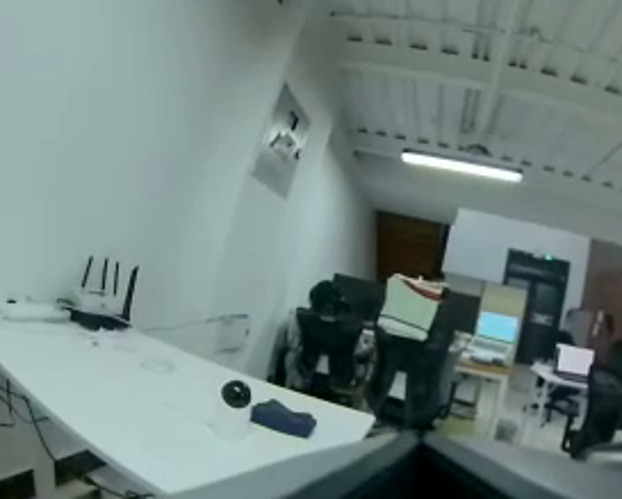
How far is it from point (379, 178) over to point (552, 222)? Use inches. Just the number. 83
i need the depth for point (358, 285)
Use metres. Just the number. 3.25
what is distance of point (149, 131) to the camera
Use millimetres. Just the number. 1439
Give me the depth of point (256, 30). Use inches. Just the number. 73
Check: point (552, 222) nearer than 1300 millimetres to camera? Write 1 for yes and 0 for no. 0
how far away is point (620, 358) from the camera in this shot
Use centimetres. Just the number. 123
